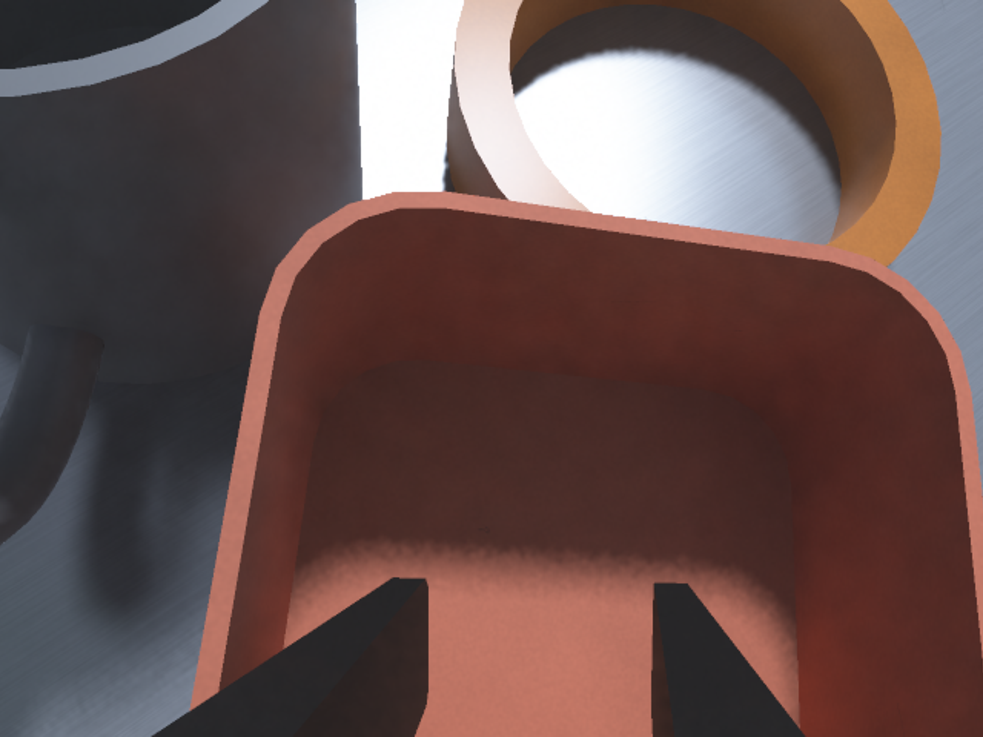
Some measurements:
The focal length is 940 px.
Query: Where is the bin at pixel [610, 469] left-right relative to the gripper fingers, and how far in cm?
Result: 0.9 centimetres to the right
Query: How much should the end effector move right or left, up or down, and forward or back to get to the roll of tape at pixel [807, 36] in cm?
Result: 5.1 centimetres to the right / 9.8 centimetres up / 9.3 centimetres forward
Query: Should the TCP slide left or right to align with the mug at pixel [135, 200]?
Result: left
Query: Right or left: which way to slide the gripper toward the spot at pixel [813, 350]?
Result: right
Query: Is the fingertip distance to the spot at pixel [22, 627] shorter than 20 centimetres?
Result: yes
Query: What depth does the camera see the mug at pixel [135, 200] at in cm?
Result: 10.9 centimetres
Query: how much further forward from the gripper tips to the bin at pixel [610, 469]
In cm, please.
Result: 4.8 centimetres
